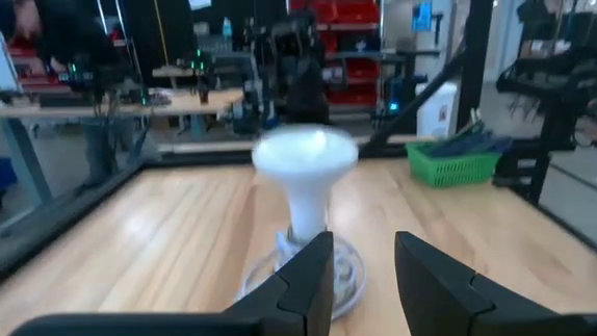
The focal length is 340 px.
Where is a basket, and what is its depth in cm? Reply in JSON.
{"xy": [447, 172], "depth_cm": 62.9}
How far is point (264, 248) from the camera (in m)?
0.458
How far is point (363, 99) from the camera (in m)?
4.646
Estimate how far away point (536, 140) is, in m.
0.829
